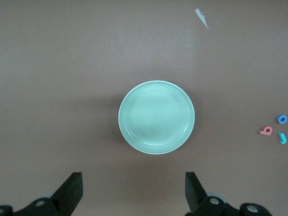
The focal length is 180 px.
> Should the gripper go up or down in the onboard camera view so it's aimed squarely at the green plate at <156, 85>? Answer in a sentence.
Nudge it up.
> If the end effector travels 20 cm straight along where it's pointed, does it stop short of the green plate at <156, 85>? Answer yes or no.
yes
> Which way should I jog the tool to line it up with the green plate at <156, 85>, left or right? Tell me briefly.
Looks like right.
